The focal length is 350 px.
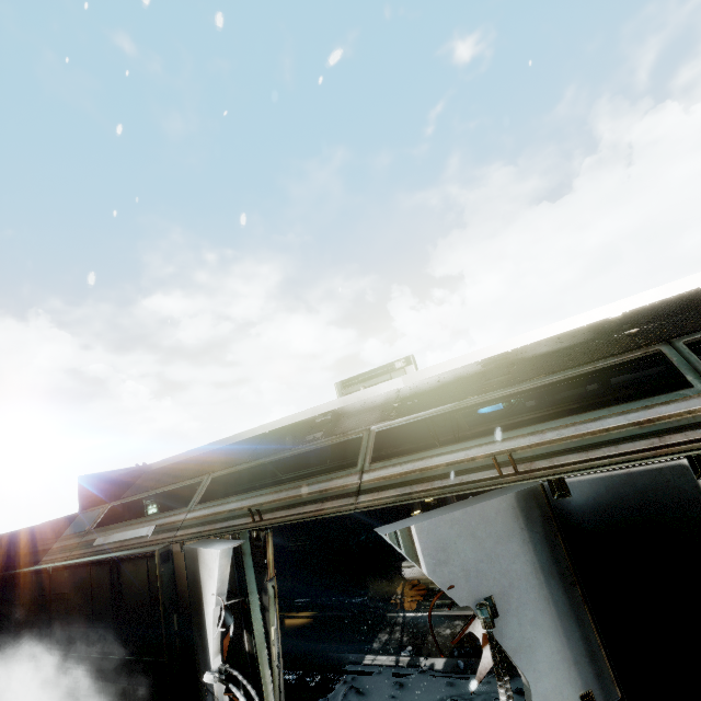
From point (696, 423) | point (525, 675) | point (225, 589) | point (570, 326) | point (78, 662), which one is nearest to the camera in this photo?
point (525, 675)

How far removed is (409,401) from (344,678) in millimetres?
5093

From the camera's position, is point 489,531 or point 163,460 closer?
point 489,531

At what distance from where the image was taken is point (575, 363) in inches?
191

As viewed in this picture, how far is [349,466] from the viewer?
12.2 meters

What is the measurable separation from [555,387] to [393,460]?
633cm

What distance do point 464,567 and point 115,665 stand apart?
647 centimetres

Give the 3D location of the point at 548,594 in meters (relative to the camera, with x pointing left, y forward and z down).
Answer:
(-1.59, 2.81, 1.96)

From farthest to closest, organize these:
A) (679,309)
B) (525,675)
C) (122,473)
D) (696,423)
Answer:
(122,473) → (679,309) → (696,423) → (525,675)

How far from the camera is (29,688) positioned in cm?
694

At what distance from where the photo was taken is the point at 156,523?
254 inches

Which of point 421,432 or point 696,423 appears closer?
point 696,423

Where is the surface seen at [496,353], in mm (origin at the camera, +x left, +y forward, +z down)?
(-2612, 6262, 49)

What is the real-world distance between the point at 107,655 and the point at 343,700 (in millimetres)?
3942

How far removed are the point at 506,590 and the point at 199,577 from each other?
146 inches

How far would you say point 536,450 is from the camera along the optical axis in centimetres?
350

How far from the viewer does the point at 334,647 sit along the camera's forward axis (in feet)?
24.4

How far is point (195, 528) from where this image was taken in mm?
5656

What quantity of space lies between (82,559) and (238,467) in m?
3.70

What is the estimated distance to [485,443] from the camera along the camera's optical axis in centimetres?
389

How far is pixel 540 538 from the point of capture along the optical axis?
2.94m

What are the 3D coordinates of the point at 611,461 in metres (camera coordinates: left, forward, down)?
(-2.27, 3.05, 0.97)

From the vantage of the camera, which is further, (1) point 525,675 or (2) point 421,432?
(2) point 421,432
